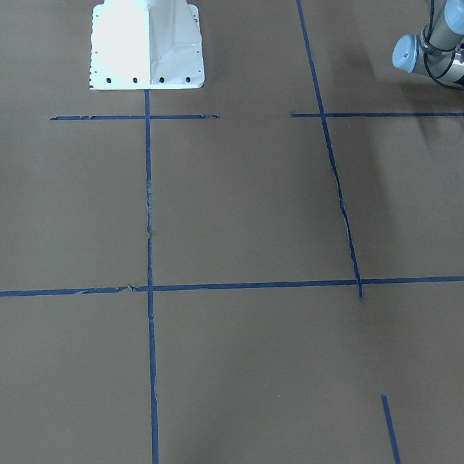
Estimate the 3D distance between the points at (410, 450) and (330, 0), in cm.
107.8
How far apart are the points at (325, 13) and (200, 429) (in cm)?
104.8
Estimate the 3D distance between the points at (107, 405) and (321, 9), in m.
1.092
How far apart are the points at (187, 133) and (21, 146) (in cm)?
35.9
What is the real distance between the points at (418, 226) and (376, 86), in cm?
37.1
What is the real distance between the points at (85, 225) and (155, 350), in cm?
28.3
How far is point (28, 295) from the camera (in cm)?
81.8
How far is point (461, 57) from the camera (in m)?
0.973
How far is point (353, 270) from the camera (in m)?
0.873
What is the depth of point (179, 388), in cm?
76.3
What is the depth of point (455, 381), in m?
0.787
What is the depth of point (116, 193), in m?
0.918
